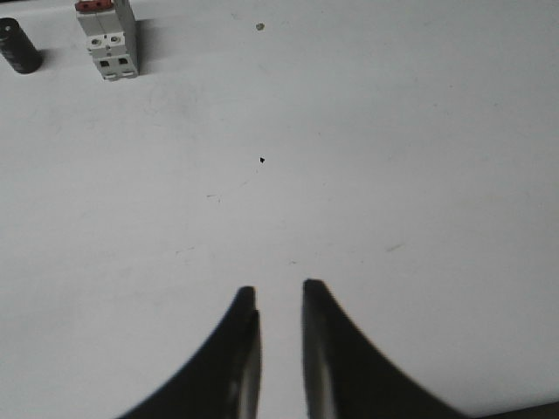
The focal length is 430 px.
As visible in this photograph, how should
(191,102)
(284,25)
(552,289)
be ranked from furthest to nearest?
1. (284,25)
2. (191,102)
3. (552,289)

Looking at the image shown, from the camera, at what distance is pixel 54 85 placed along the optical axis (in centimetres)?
43.6

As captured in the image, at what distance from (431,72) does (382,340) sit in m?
0.270

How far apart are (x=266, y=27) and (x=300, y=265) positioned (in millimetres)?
270

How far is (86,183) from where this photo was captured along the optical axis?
0.384m

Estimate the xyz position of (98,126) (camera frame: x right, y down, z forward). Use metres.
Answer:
(-0.170, -0.070, 0.413)

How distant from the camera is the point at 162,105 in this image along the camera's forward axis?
423mm

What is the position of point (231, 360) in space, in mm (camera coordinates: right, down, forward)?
(-8, 29, 77)

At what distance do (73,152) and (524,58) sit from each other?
0.453 meters

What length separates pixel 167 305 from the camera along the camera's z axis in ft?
1.094

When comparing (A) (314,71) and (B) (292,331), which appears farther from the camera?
(A) (314,71)

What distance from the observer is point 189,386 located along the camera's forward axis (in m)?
0.070

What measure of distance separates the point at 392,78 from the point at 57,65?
0.343 m

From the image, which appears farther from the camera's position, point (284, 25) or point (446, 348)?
point (284, 25)

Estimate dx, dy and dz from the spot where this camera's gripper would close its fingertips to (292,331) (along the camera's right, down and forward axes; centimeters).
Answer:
(0.9, 6.7, 20.7)

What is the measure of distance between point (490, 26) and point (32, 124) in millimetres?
477

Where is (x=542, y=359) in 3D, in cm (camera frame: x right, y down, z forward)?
(19.1, 11.5, 31.0)

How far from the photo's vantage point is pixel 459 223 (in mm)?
360

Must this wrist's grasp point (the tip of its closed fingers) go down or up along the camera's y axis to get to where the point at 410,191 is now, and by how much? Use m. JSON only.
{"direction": "up", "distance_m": 0.039}

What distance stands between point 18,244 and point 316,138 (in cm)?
27.1

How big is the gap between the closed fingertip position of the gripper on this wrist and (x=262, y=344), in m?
0.217

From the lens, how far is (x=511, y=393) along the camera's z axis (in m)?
0.301

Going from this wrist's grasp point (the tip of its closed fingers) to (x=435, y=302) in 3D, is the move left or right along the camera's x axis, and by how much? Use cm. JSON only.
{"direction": "right", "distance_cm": 11.8}

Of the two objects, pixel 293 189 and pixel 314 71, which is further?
pixel 314 71

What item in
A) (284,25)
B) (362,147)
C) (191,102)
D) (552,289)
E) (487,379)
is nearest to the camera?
(487,379)

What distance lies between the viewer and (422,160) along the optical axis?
38.9 cm

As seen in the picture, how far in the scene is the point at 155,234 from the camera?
1.184 ft
